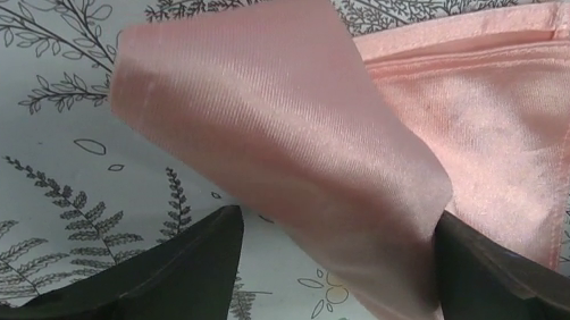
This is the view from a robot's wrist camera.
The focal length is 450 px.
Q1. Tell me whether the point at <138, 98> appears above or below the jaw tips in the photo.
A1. The point at <138, 98> appears above the jaw tips in the photo.

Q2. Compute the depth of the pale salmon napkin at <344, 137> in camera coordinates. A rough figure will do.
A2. Close to 5in.

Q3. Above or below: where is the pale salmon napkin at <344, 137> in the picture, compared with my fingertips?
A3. The pale salmon napkin at <344, 137> appears above the fingertips in the picture.

